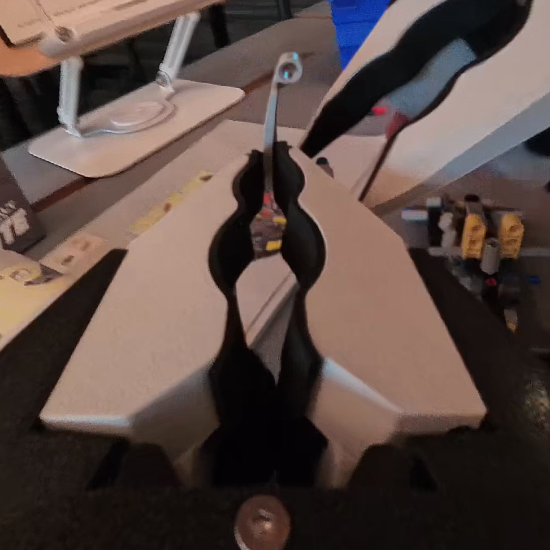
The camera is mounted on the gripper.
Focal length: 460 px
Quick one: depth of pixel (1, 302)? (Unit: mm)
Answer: 279 millimeters
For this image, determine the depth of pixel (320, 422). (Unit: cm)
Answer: 7.7 centimeters
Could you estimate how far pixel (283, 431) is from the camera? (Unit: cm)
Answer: 22.2 centimeters
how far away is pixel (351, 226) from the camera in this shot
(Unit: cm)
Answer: 10.2 centimeters
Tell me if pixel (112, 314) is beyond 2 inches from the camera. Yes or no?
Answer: yes
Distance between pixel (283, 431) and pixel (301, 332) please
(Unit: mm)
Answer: 155 millimeters
